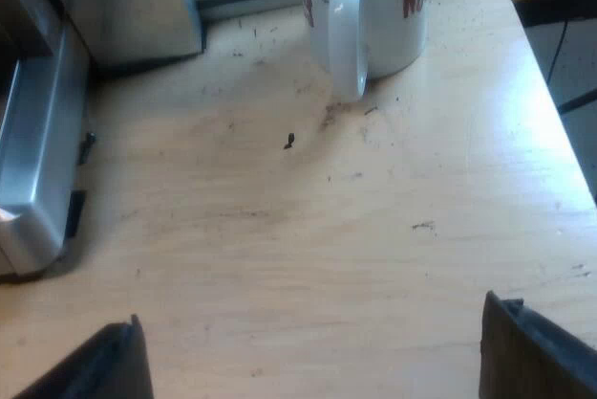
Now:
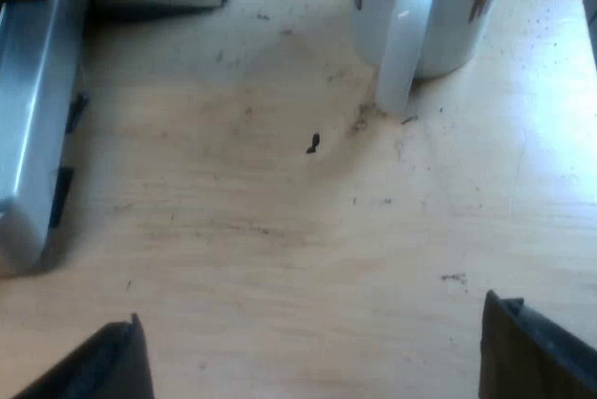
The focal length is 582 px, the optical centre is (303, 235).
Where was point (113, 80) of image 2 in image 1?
[116, 120]
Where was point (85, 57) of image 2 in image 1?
[92, 107]
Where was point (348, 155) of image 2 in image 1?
[320, 145]
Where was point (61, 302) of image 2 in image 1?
[79, 296]
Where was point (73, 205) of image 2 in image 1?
[86, 219]
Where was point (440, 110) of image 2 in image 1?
[397, 99]
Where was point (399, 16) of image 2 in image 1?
[336, 11]
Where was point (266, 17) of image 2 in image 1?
[241, 54]
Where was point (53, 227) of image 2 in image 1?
[69, 237]
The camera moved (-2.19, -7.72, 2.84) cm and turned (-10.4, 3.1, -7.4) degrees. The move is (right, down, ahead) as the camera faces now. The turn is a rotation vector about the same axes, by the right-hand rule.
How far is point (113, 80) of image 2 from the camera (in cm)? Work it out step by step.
Match in image 1: (116, 120)
Lens distortion: small
With the camera's turn undone = (116, 120) rotated by (10.4, -3.1, 7.4) degrees = (93, -26)
Disparity in y = -26 - 80 = -106 px
Pixels from centre = -26 - 235 = -261 px
Depth = (focal length * move down - pixels from centre * move ahead) / disparity = (582 * (-7.72) - (-261) * 2.84) / (-106) = (-4493.04 - (-741.24)) / (-106) = -3751.8 / (-106) = 35.4 cm
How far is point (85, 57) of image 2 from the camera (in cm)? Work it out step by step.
Match in image 1: (92, 107)
Lens distortion: small
With the camera's turn undone = (92, 107) rotated by (10.4, -3.1, 7.4) degrees = (68, -45)
Disparity in y = -45 - 57 = -102 px
Pixels from centre = -45 - 235 = -280 px
Depth = (focal length * move down - pixels from centre * move ahead) / disparity = (582 * (-7.72) - (-280) * 2.84) / (-102) = (-4493.04 - (-795.2)) / (-102) = -3697.84 / (-102) = 36.3 cm
